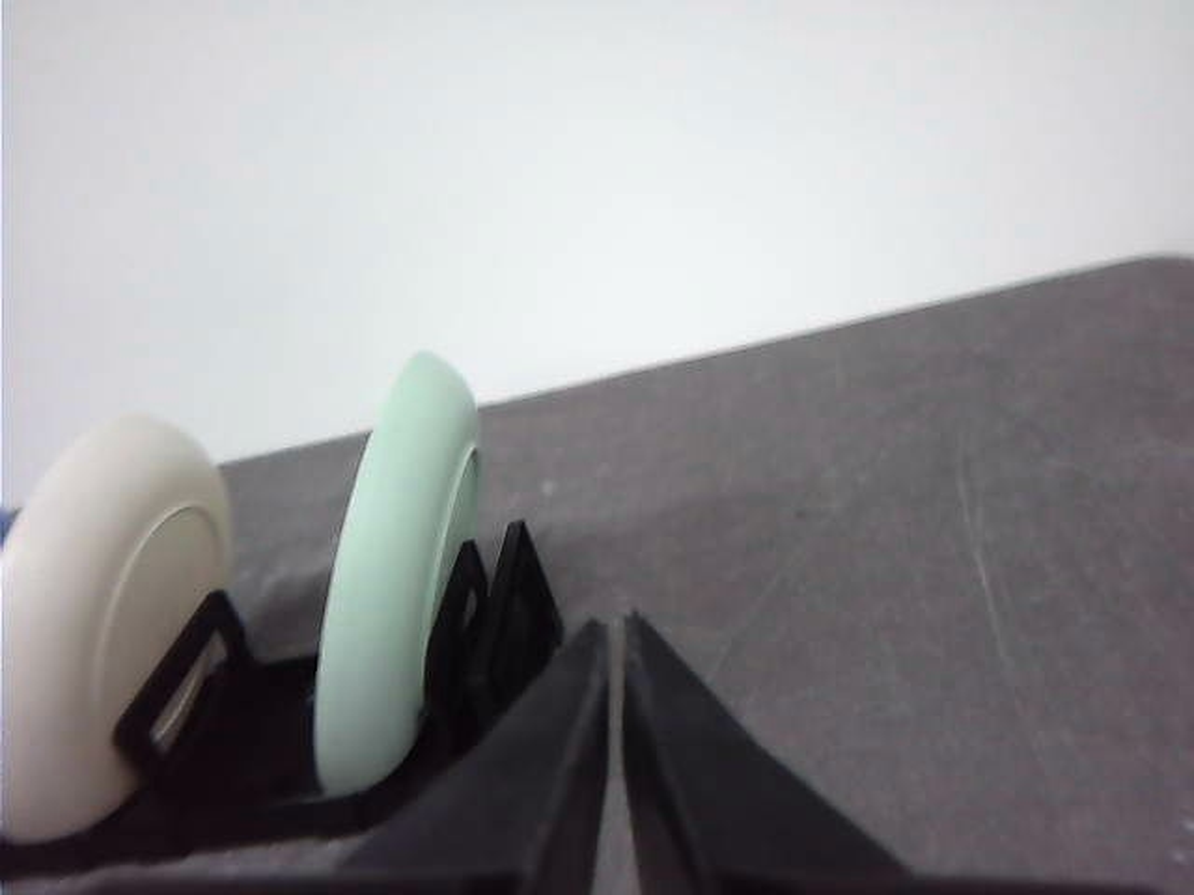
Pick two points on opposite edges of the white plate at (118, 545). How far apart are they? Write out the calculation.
Physical size ~ 17.4 cm
Edge pixels: (115, 422), (115, 808)
Size in pixels = 808 - 422 = 386 px
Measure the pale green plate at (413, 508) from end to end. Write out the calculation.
Physical size ~ 17.6 cm
Edge pixels: (334, 793), (452, 369)
Size in pixels = sqrt((452 - 334)**2 + (793 - 369)**2) = 440 px
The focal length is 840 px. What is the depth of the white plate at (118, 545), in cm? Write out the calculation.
Distance from the camera = focal length * physical size / size in pixels = 840 * 17.4 / 386 = 37.9 cm
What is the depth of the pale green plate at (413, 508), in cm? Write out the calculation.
Distance from the camera = focal length * physical size / size in pixels = 840 * 17.6 / 440 = 33.6 cm
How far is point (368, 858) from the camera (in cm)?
6.9
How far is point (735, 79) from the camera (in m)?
0.67
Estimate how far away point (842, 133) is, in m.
0.69
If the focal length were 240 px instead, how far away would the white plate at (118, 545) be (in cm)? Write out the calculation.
Distance from the camera = focal length * physical size / size in pixels = 240 * 17.4 / 386 = 10.8 cm
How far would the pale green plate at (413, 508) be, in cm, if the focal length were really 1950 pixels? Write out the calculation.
Distance from the camera = focal length * physical size / size in pixels = 1950 * 17.6 / 440 = 78.0 cm
